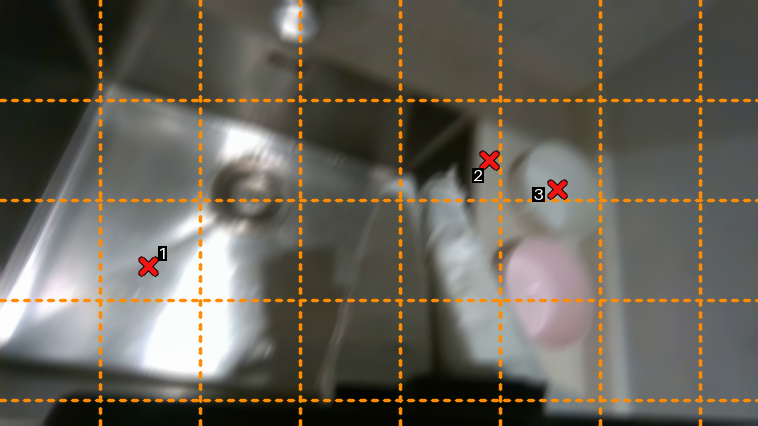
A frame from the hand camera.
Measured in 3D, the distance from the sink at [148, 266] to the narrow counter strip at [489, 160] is 48 centimeters.
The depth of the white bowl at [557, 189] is 47 centimeters.
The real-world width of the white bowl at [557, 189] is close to 12 centimeters.
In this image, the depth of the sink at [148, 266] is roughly 51 centimeters.
